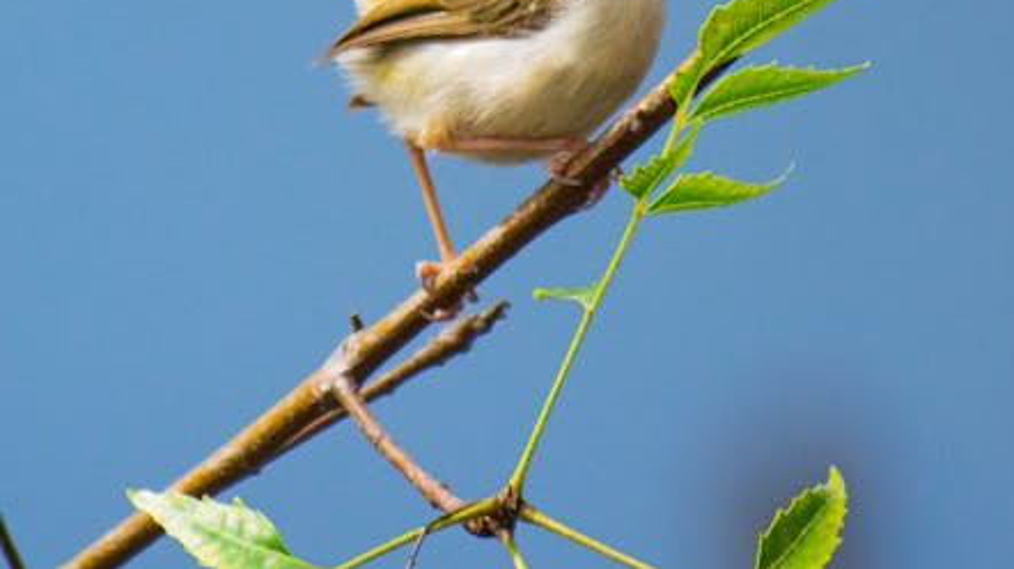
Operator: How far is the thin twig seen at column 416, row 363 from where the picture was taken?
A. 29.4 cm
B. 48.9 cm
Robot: B. 48.9 cm
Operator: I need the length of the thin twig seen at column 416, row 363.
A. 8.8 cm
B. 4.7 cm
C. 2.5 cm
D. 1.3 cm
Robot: B. 4.7 cm
